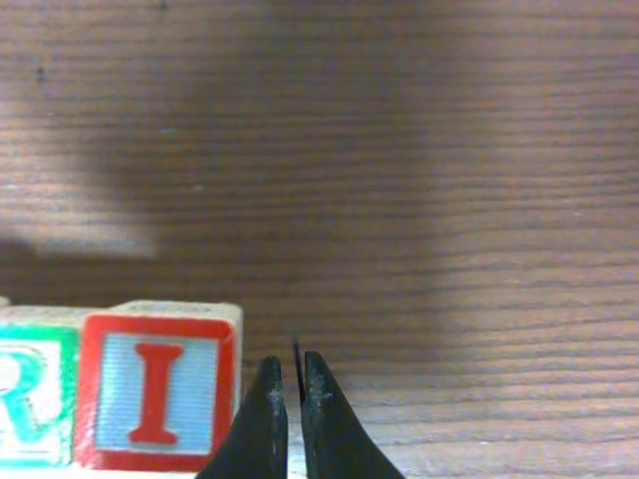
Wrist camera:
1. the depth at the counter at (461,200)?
about 12.4 cm
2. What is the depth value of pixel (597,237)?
about 12.9 cm
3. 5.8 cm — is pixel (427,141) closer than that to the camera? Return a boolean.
false
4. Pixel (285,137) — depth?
about 11.9 cm
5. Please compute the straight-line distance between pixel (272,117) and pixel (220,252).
about 4.0 cm
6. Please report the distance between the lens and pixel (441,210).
about 12.3 cm
